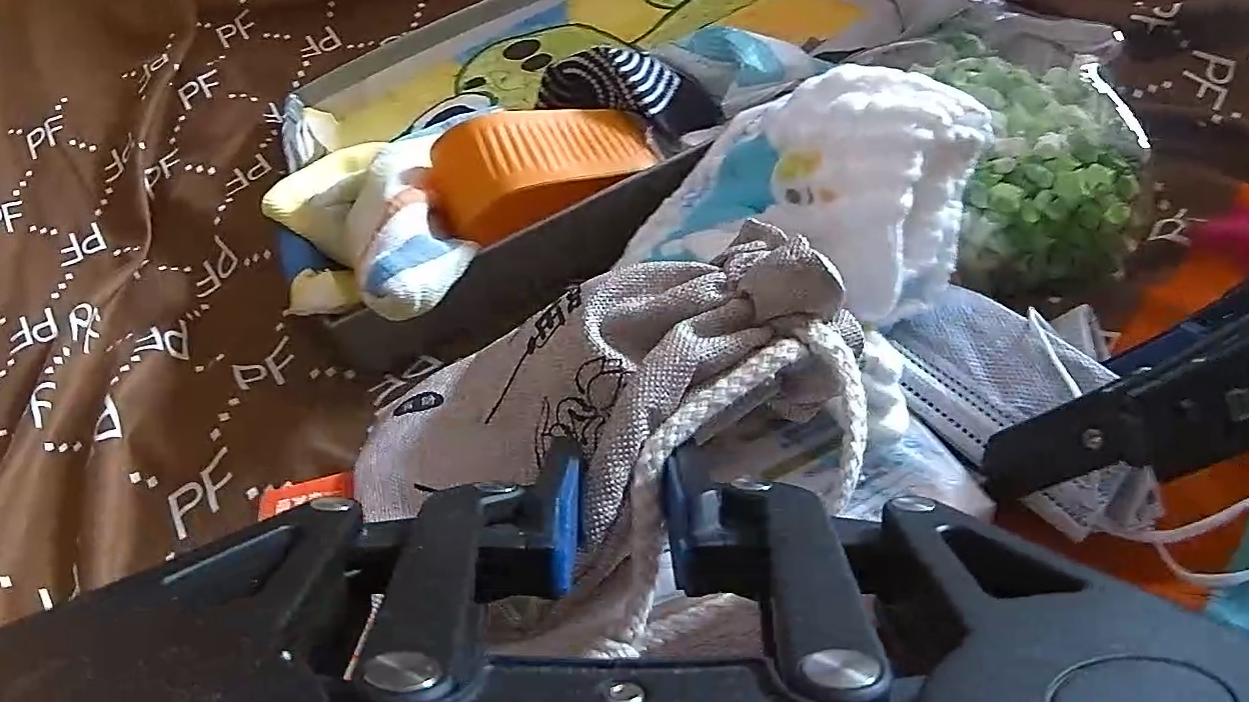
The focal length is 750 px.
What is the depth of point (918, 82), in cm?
21.5
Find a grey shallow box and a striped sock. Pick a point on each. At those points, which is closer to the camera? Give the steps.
Grey shallow box: at (513, 275), depth: about 29.2 cm
Striped sock: at (625, 80), depth: about 32.2 cm
Comparison: 29.2 < 32.2
Closer to the camera: grey shallow box
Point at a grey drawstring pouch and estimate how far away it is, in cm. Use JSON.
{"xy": [614, 345], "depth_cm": 16.1}
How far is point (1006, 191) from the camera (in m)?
0.25
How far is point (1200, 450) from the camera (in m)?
0.11
